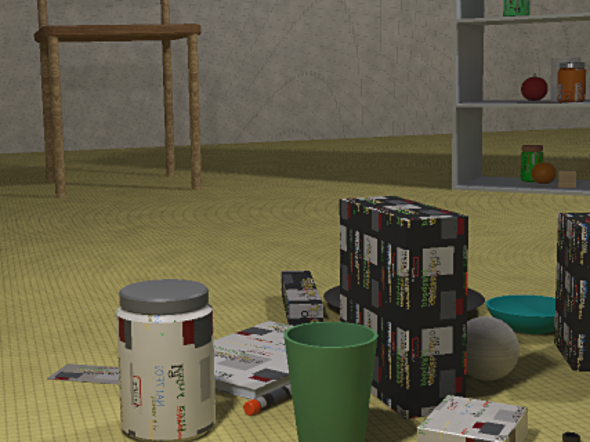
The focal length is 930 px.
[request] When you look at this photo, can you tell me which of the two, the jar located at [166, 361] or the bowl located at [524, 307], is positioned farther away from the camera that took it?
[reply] bowl
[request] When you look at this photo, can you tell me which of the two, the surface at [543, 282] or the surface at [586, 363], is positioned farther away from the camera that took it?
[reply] surface at [543, 282]
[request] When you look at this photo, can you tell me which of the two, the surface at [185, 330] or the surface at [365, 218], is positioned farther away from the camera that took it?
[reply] surface at [365, 218]
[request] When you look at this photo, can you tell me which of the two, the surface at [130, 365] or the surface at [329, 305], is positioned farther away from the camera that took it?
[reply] surface at [329, 305]
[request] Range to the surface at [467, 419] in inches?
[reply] 32.2
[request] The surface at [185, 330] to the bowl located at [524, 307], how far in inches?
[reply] 22.7
